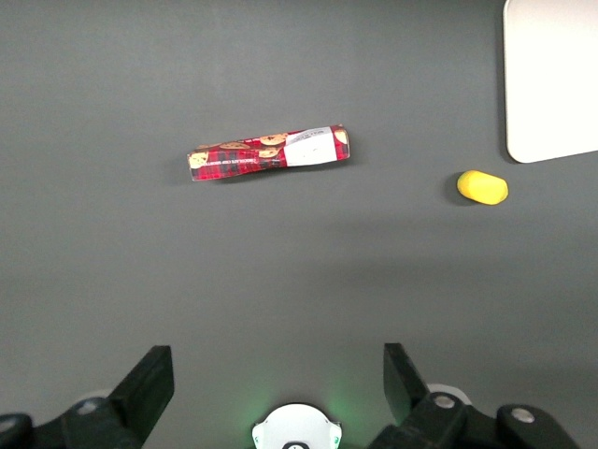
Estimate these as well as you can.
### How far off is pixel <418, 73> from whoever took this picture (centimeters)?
About 57.3 centimeters.

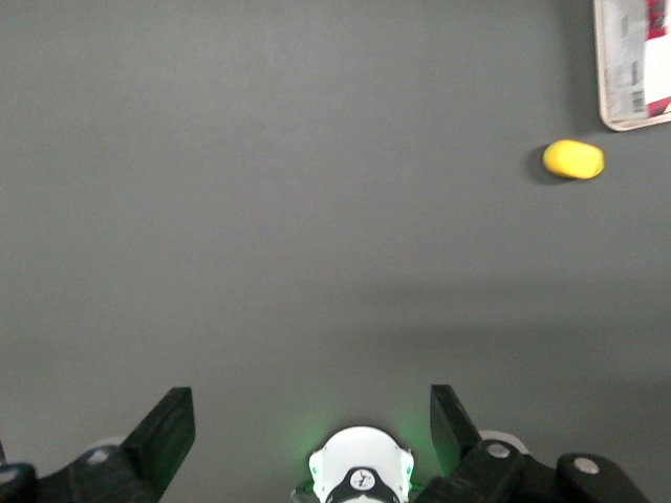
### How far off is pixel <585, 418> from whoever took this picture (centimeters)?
About 71.0 centimeters.

